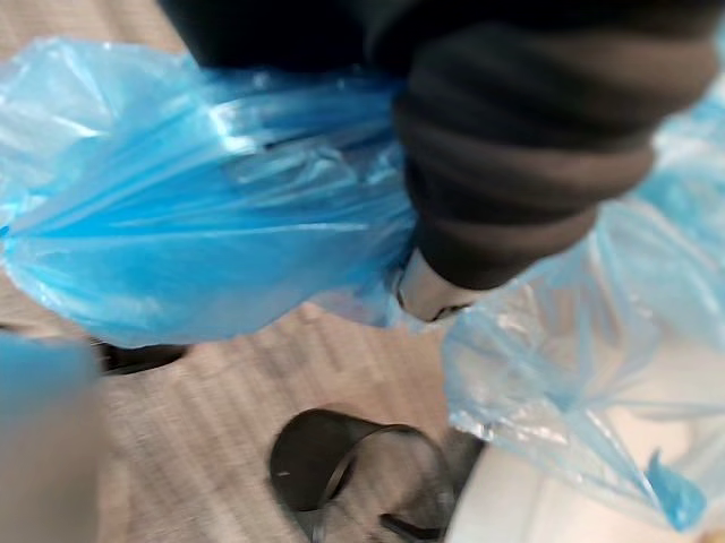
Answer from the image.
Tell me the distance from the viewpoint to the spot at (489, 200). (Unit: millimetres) 65 mm
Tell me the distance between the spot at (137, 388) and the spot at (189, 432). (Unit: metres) 0.11 m
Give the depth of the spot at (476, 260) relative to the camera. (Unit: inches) 3 in
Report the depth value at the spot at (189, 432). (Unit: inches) 23 in
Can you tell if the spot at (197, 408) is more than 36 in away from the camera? No
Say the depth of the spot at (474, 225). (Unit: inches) 3 in
